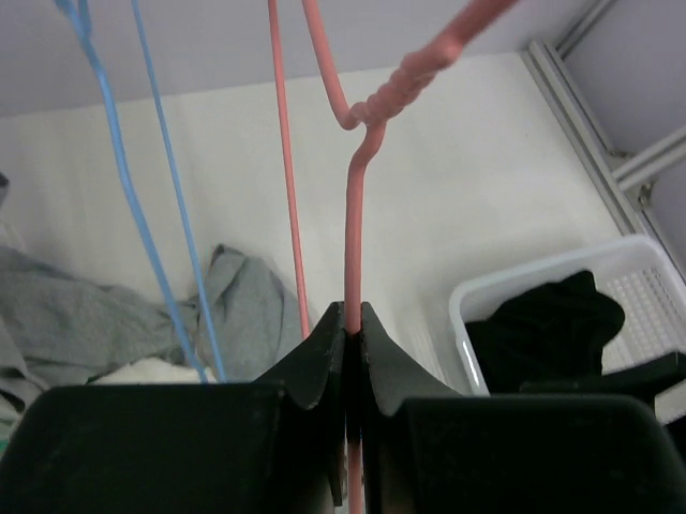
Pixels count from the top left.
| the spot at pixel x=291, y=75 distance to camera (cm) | 67 |
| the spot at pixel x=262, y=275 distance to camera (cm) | 53 |
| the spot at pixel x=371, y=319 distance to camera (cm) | 12 |
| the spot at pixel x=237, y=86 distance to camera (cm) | 65 |
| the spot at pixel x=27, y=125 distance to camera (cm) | 57 |
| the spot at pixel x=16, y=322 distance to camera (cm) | 41 |
